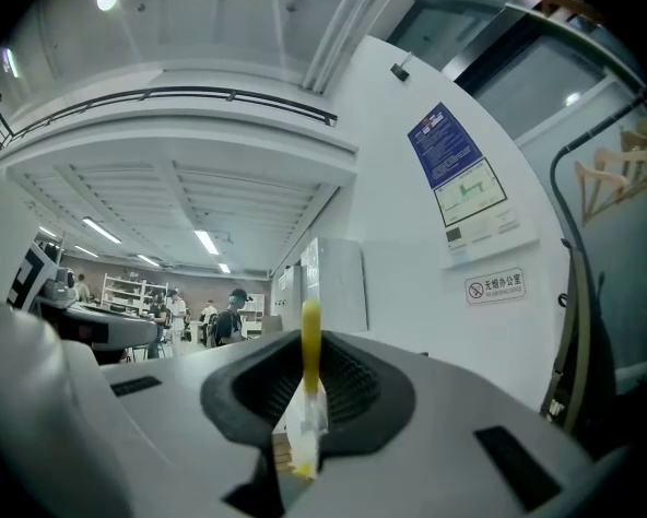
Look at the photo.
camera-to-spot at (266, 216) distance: 2.63 meters
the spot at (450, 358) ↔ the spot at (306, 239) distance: 2.46 meters
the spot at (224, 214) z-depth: 2.45 meters
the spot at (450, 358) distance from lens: 0.59 meters
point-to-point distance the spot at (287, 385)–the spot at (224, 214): 2.99 meters
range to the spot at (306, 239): 2.76 meters
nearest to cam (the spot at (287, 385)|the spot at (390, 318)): The spot at (287, 385)
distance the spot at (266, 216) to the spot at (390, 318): 2.42 meters
